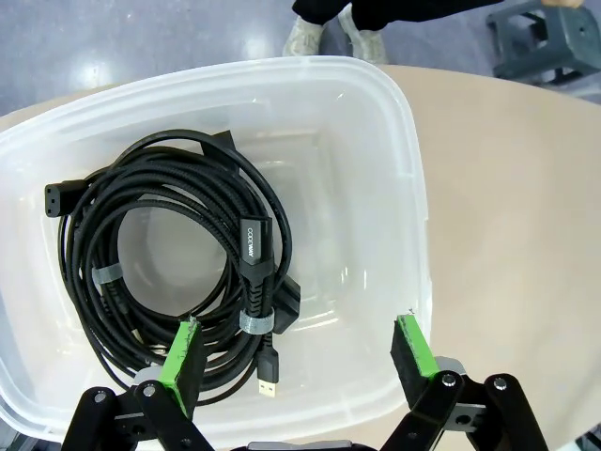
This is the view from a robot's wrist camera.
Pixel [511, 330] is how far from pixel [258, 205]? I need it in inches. 12.8 in
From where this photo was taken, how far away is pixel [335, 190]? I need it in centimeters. 26.3 cm
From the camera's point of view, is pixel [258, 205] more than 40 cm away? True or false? false
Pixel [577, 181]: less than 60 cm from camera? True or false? true
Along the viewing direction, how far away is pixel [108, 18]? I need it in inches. 38.6 in
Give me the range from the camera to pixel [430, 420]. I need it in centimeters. 7.7 cm
